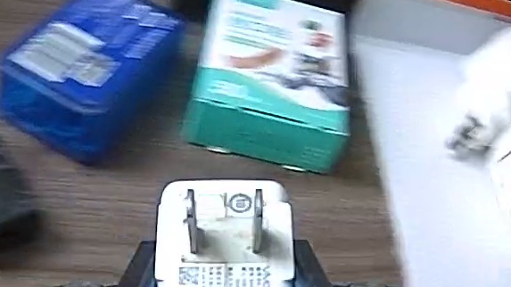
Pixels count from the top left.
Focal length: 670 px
Confirm or deny: the box @ (269, 90) is wider than 20 centimetres.
no
Length of the straight line joining the box @ (269, 90) and the blue case @ (81, 74)? [cm] Roughly is fine.
My estimate is 9 centimetres.
How far is the blue case @ (81, 74) from where the picture was taken? [cm] Roughly is fine.
Close to 29 centimetres.
